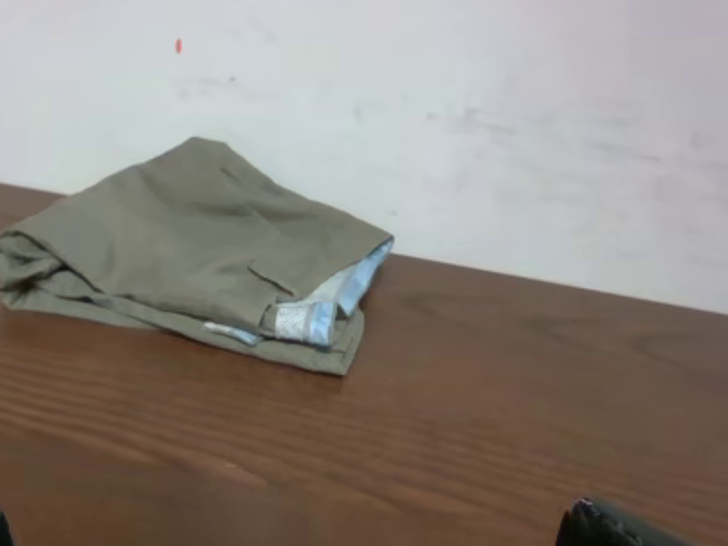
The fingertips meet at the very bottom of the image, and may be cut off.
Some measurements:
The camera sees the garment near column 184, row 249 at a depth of 48.4 cm.
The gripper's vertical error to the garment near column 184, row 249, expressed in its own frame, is 8.5 cm down.
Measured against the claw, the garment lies left.
